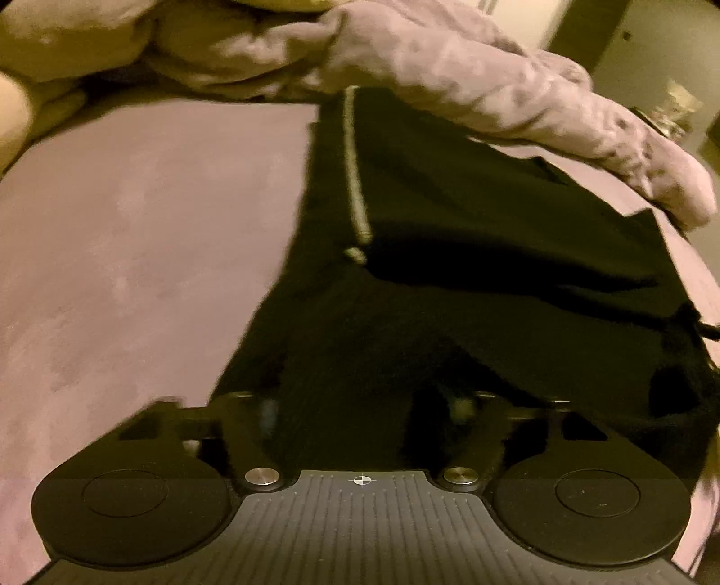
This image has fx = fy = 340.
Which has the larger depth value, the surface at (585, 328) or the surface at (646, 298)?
surface at (646, 298)
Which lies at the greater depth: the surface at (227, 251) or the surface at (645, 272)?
surface at (645, 272)
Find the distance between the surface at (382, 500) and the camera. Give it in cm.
5.5
